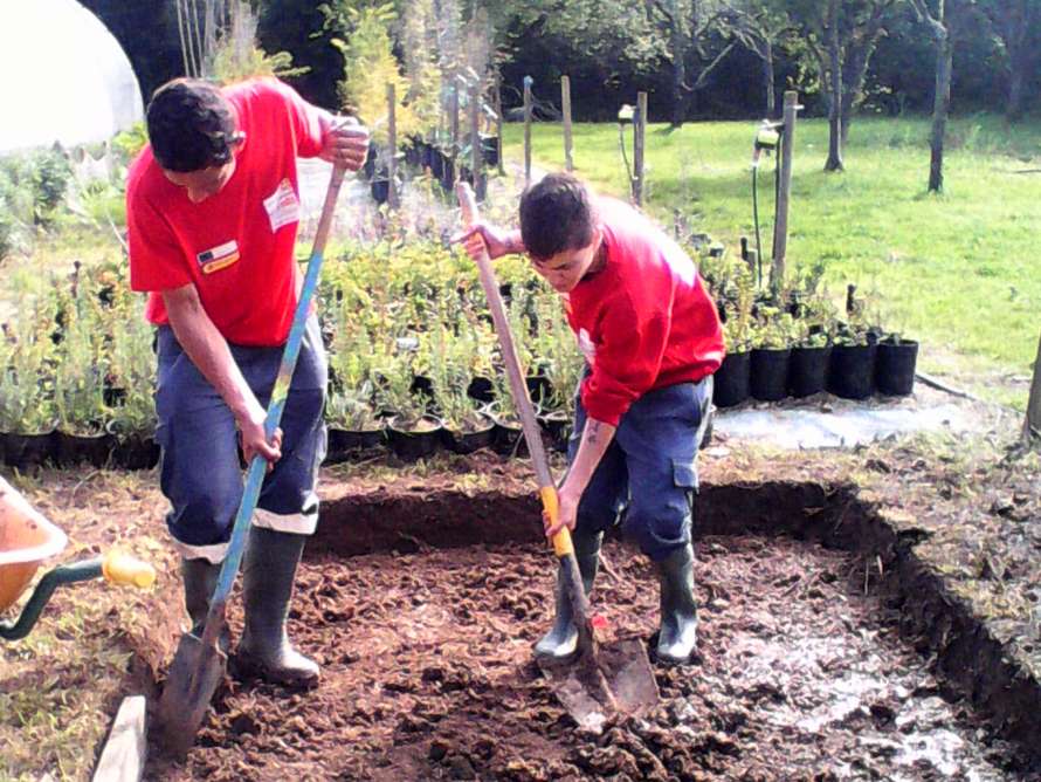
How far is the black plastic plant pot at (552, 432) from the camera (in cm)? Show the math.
Edge pixels: (555, 411), (555, 451)
Real size ≈ 16.4 cm
Size in pixels = 451 - 411 = 40 px
Focal length ≈ 1140 px
Depth = focal length · real size / size in pixels = 1140 · 16.4 / 40 = 467.4 cm
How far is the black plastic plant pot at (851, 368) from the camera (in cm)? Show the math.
Edge pixels: (851, 344), (851, 399)
Real size ≈ 26.4 cm
Size in pixels = 399 - 344 = 55 px
Depth = focal length · real size / size in pixels = 1140 · 26.4 / 55 = 547.2 cm
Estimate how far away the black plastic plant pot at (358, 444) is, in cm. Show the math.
Edge pixels: (327, 444), (385, 446)
Real size ≈ 23.2 cm
Size in pixels = √((385 - 327)² + (446 - 444)²) = 58 px
Depth = focal length · real size / size in pixels = 1140 · 23.2 / 58 = 456.0 cm
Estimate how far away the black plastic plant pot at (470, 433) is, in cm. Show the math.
Edge pixels: (441, 439), (491, 434)
Real size ≈ 20.2 cm
Size in pixels = √((491 - 441)² + (439 - 434)²) = 50 px
Depth = focal length · real size / size in pixels = 1140 · 20.2 / 50 = 460.6 cm
